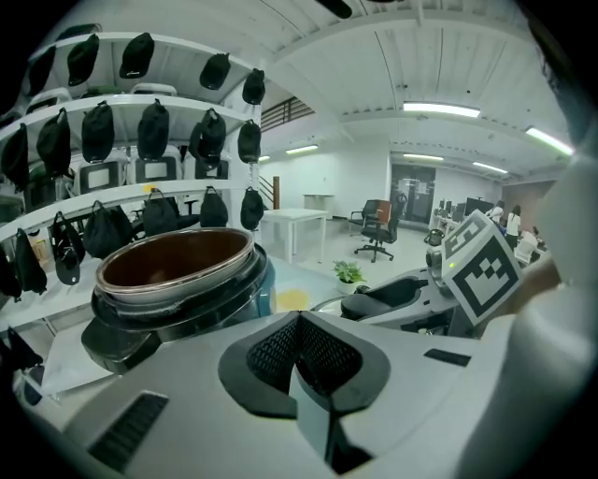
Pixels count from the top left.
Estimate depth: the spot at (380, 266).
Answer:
2.01 metres
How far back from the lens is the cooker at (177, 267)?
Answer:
0.23 metres
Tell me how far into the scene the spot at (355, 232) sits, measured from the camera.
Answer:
3.71 metres
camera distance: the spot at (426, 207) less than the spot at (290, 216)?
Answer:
No
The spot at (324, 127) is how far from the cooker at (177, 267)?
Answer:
4.26 metres
